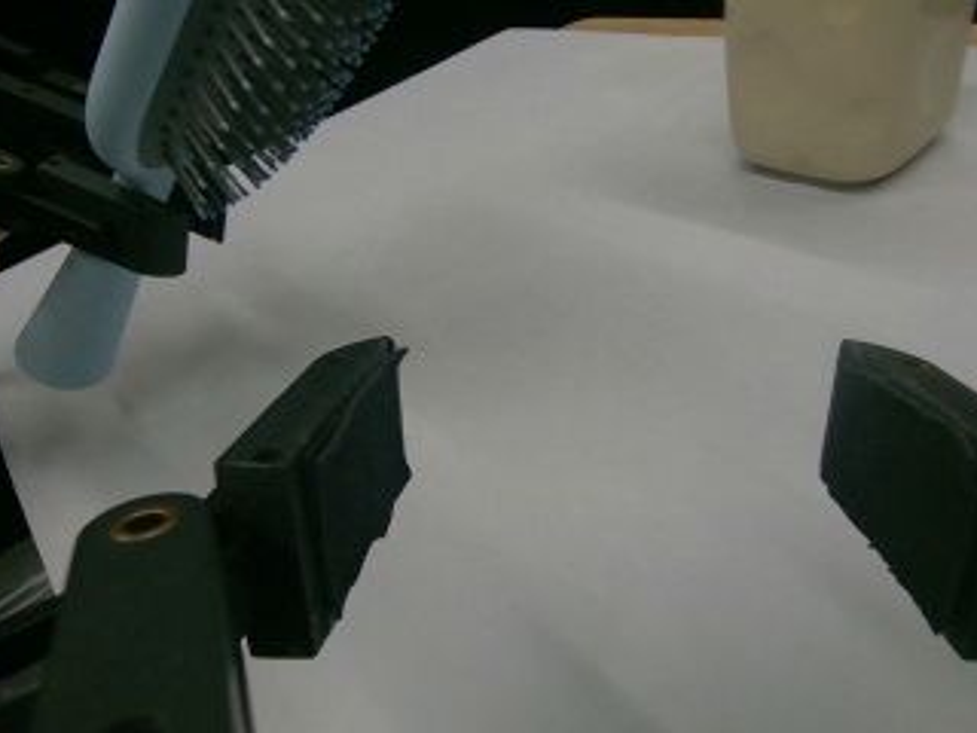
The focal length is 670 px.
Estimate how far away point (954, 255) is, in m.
0.241
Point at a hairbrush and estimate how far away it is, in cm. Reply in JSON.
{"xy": [203, 93], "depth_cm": 16.2}
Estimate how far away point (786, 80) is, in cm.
27.1
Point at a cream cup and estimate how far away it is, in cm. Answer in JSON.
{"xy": [847, 83], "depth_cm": 25.5}
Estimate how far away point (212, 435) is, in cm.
25.1
